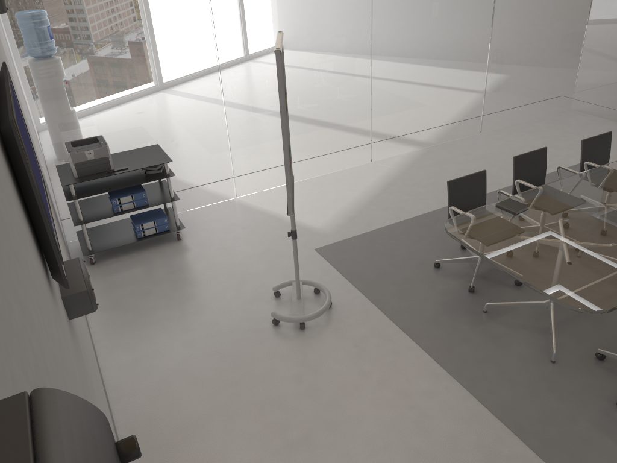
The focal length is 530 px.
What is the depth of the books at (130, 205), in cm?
516.8
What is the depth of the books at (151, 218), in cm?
533.5
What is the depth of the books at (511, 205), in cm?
410.3
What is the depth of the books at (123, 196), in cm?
513.3
